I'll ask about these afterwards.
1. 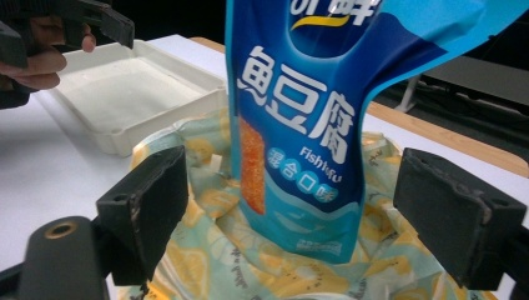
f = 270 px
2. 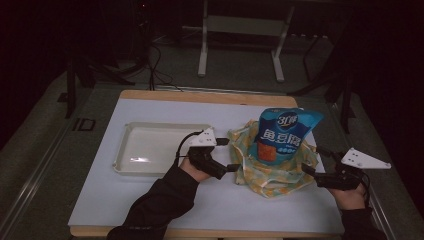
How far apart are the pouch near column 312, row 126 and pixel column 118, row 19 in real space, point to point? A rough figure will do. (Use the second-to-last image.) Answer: 21 cm
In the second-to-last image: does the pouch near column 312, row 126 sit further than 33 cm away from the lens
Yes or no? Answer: no
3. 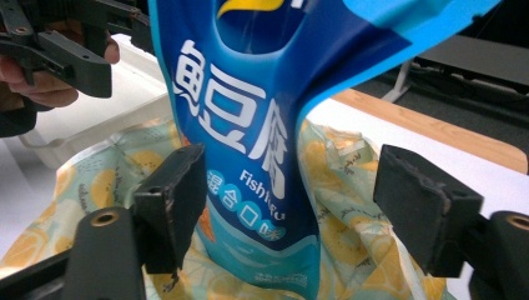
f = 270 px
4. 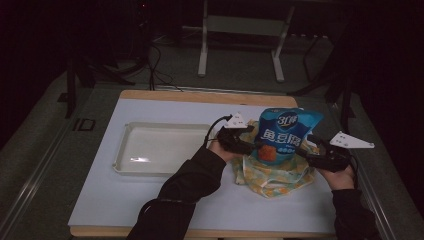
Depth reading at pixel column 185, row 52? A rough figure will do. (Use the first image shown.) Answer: 64 cm
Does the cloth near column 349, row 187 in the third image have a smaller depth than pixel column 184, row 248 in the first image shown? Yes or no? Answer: no
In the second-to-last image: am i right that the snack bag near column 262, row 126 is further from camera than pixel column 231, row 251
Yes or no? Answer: no
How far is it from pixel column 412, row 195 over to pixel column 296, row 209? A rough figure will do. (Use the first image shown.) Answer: 11 cm
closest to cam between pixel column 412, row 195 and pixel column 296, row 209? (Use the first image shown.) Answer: pixel column 412, row 195
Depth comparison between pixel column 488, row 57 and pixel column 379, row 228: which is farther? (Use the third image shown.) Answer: pixel column 488, row 57
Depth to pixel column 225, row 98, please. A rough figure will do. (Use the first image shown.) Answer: 42 cm
